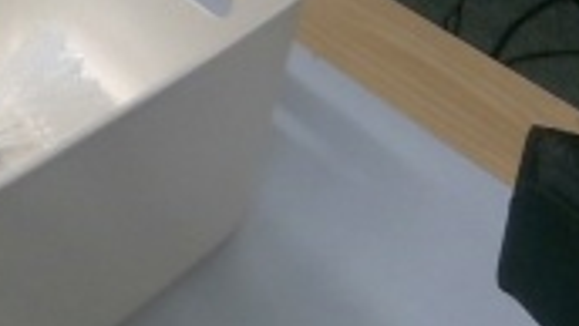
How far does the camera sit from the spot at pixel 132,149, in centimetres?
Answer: Close to 19.5 cm.
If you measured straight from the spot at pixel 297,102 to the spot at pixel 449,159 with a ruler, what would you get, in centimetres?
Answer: About 7.9 cm apart.
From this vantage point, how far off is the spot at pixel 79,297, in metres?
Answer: The depth is 0.236 m.
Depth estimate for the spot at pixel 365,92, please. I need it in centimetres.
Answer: Around 41.0 cm.
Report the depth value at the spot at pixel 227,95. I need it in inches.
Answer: Depth: 8.7 in.
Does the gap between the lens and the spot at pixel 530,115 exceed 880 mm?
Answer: no
